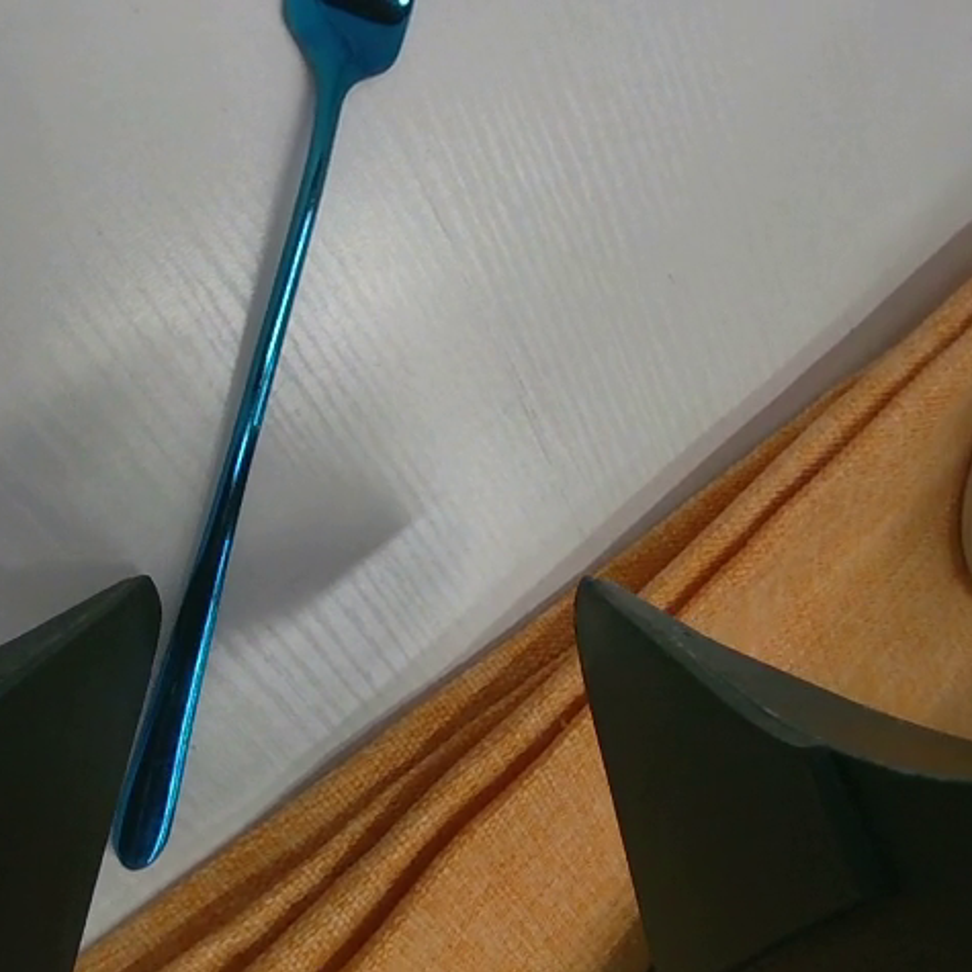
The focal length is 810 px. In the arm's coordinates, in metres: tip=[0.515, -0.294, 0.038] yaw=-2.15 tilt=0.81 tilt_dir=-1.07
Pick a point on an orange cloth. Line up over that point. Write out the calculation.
Orange cloth: pixel (457, 854)
Spot straight below the gripper: (318, 568)
Gap right in the picture ≈ 0.023 m
Gap up in the picture ≈ -0.063 m
Picture right, in the arm's axes = (cos(yaw), sin(yaw)) = (cos(-2.15), sin(-2.15)) = (-0.547, -0.837)
Picture up, in the arm's axes = (-sin(yaw), cos(yaw)) = (0.837, -0.547)
Move = gap right × picture right + gap up × picture up = 0.023 × (-0.547, -0.837) + (-0.063) × (0.837, -0.547) = (-0.065, 0.015) m
New position = tip + move = (0.515, -0.294) + (-0.065, 0.015) = (0.450, -0.279) m
Distance to move = √((-0.065)² + 0.015²) = 0.067 m
Lined up already (within 0.02 m)? 0.067 ≥ 0.02, so no
